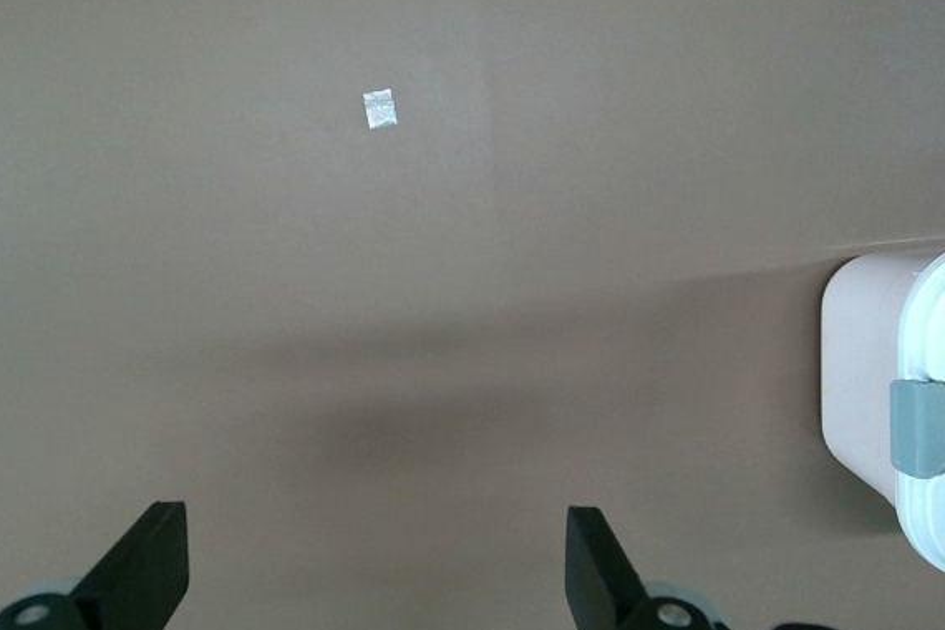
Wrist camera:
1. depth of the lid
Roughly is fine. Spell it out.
Four hundred fifteen millimetres.
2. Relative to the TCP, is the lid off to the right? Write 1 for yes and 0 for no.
1
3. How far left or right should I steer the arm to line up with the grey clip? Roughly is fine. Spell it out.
Right by three hundred thirty-five millimetres.
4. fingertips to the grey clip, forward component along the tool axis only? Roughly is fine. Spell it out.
Two hundred fifty millimetres.
